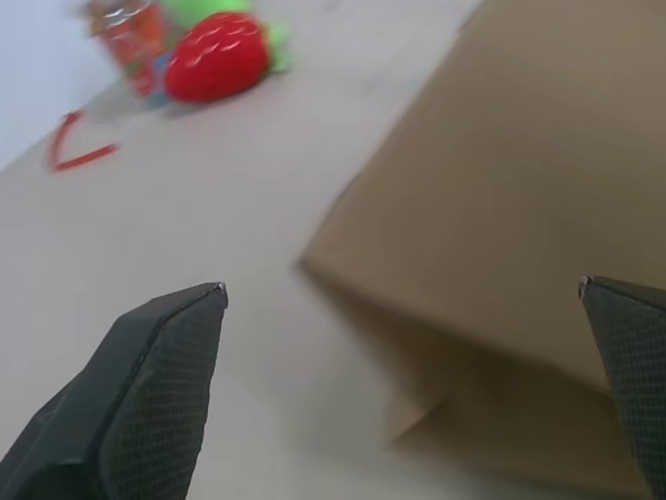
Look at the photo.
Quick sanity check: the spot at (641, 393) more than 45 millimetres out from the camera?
yes
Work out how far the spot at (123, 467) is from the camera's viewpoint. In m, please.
0.061 metres
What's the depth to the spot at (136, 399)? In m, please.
0.065 metres
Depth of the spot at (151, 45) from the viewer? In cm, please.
45.8 centimetres
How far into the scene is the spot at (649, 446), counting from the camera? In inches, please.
3.0 inches
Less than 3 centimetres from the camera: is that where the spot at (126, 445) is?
no
